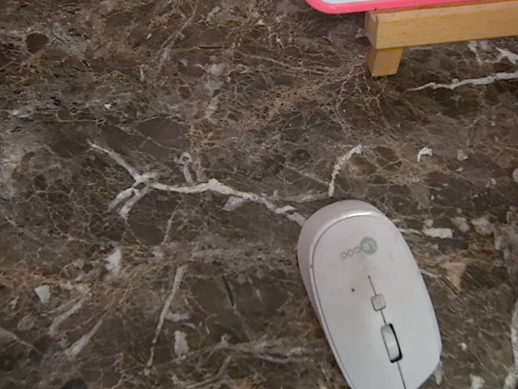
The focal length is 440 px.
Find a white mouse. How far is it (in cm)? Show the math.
Pixel: (355, 259)
Opposite edges: (320, 320), (422, 277)
Size in pixels = √((422 − 320)² + (320 − 277)²) = 111 px
True size ≈ 5.7 cm
Depth = focal length × true size ÷ size in pixels = 440 × 5.7 ÷ 111 = 22.6 cm
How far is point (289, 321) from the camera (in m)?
0.238
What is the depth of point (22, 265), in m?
0.246
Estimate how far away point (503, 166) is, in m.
0.282
